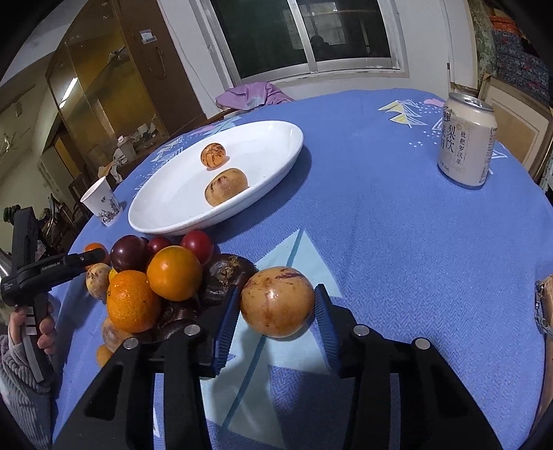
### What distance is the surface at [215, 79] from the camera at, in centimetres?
Approximately 109.4 centimetres.

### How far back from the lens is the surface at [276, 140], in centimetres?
Estimated at 28.7 centimetres.

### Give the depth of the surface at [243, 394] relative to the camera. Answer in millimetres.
Maybe 103 millimetres.

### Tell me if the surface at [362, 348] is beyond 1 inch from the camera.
yes

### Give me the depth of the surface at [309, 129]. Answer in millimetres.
Close to 320 millimetres.

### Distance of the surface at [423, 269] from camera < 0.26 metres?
yes

